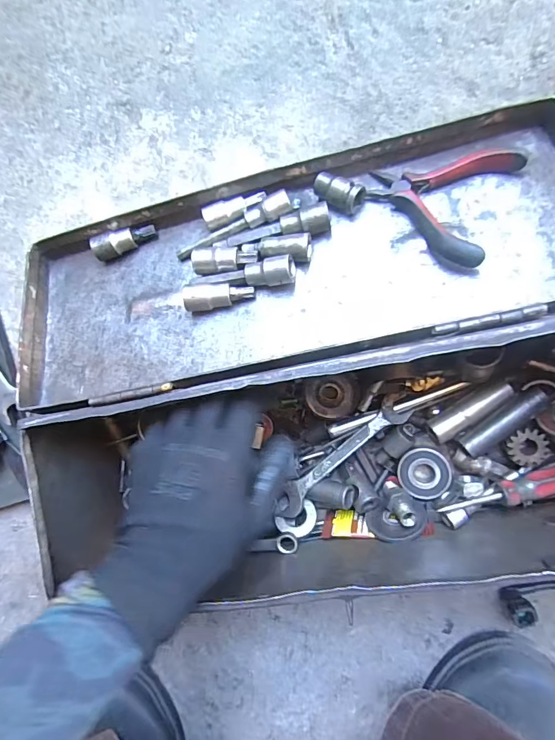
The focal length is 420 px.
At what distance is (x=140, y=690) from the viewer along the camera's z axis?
43.5 cm

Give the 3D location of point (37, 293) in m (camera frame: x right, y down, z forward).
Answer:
(-0.211, -0.067, 0.372)

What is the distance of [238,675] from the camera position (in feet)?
1.466

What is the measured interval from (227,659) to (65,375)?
338mm

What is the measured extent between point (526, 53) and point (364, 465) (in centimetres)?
41.4

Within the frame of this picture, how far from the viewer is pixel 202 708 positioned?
0.453 meters

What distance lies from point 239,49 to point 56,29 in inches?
8.56

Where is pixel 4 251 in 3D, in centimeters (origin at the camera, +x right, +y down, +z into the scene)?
(-31.7, -13.8, 49.1)

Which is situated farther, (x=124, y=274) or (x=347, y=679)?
(x=347, y=679)

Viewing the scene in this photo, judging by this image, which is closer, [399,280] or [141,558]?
[141,558]

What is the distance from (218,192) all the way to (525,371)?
1.016ft

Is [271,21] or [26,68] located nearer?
[271,21]

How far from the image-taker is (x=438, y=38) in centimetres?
40.5

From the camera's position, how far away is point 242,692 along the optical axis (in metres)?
0.448

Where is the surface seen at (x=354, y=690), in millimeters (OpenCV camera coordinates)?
(78, 323, 426)

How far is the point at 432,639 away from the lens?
41.3 cm

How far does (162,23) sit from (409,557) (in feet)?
1.887

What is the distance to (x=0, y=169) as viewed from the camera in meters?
0.489

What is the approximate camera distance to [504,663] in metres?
0.365

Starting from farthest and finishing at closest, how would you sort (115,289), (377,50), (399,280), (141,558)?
1. (377,50)
2. (115,289)
3. (399,280)
4. (141,558)

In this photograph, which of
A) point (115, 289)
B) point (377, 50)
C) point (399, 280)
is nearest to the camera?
point (399, 280)

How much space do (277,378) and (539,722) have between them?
0.367m

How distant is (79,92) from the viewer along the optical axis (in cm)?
47.1
